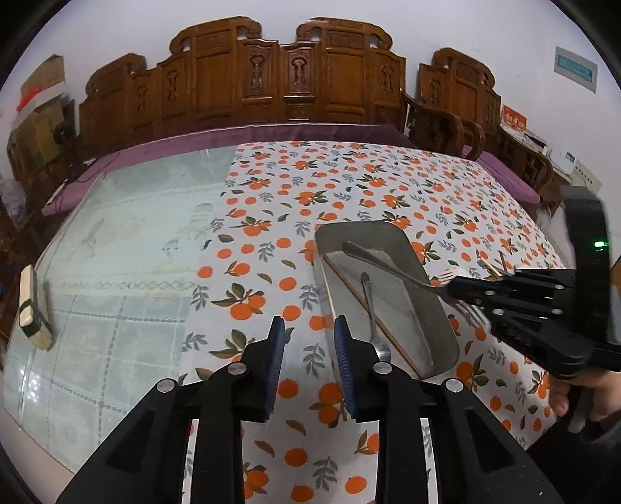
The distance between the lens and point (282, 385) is 22.1cm.
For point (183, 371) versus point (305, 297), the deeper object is point (305, 297).
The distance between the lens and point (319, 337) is 25.9cm.
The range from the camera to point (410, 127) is 101.7cm.
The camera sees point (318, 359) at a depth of 24.1cm.
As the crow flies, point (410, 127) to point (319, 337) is 121.1cm.
